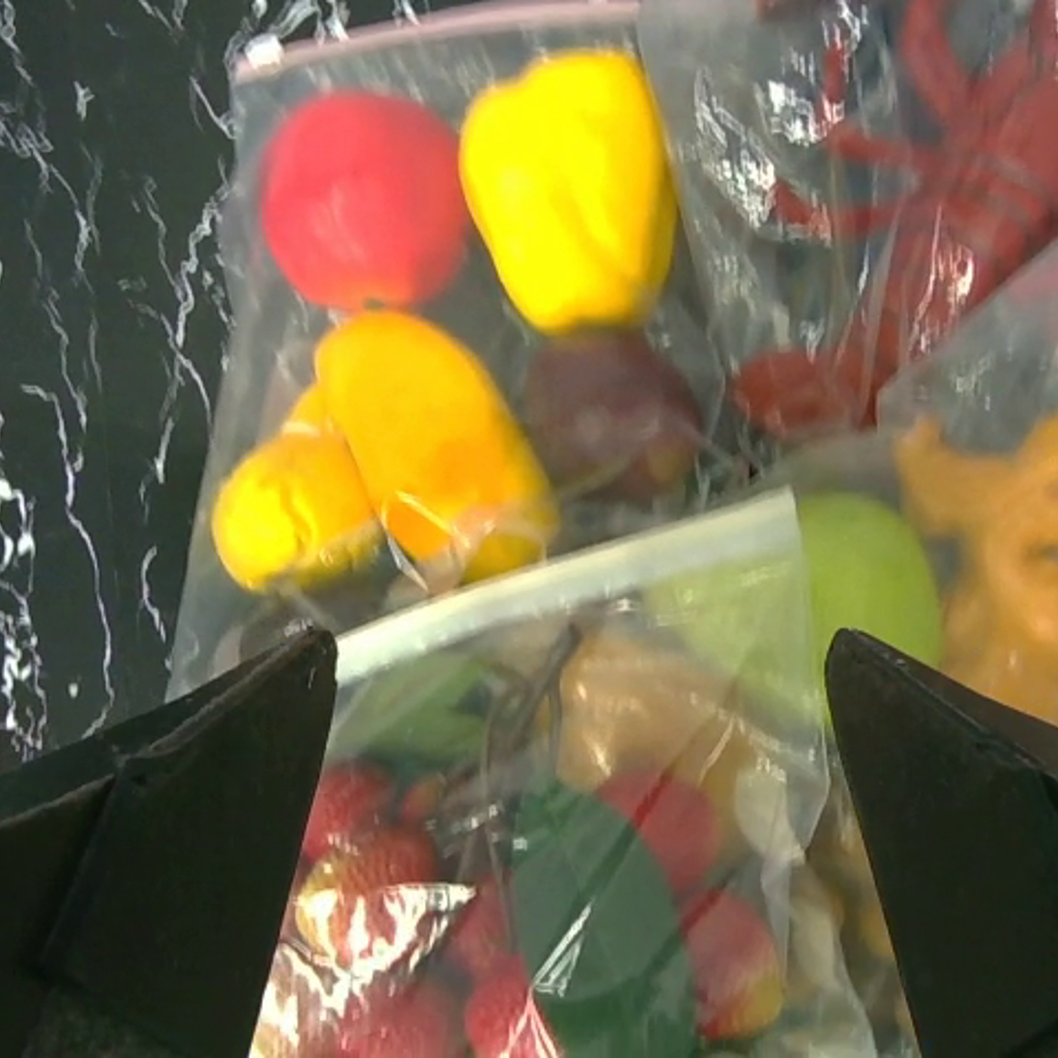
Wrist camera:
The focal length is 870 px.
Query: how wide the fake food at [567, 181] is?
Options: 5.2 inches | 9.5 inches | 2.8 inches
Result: 2.8 inches
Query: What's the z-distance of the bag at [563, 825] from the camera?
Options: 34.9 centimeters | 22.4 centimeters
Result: 22.4 centimeters
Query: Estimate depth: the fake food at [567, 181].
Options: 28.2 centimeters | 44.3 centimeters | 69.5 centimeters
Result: 28.2 centimeters
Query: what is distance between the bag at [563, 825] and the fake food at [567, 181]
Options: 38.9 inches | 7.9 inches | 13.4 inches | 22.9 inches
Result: 7.9 inches
